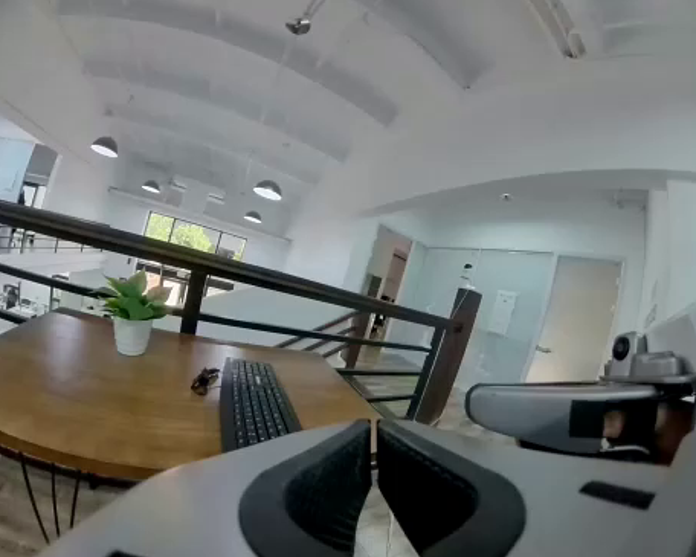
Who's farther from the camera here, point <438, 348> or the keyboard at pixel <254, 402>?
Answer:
point <438, 348>
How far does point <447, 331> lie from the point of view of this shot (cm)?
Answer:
about 155 centimetres
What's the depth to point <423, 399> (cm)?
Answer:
about 156 centimetres
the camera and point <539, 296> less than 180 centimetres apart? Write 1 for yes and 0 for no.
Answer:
0
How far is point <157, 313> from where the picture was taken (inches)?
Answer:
about 20 inches
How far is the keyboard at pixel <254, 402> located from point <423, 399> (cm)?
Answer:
about 154 centimetres
